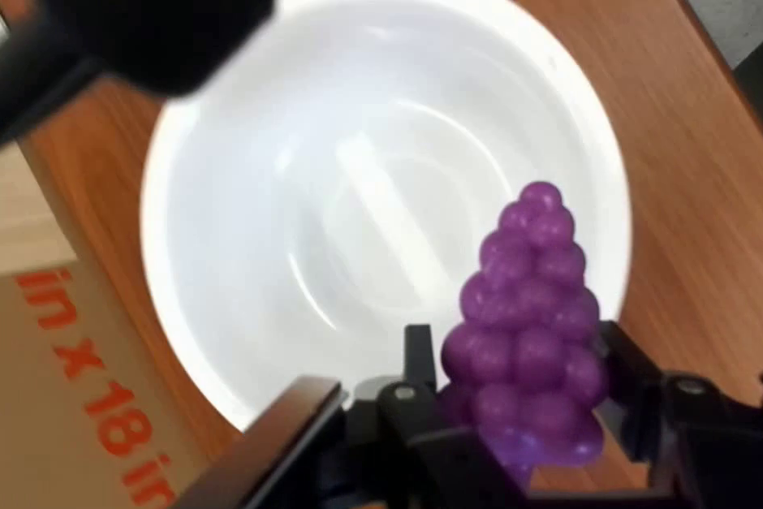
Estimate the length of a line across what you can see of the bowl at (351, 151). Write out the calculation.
True size ~ 21.8 cm
Edges: (143, 251), (604, 112)
Size in the image = sqrt((604 - 143)**2 + (251 - 112)**2) = 481 px
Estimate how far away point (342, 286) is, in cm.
33.1
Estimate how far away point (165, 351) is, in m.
0.37
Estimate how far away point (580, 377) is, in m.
0.16
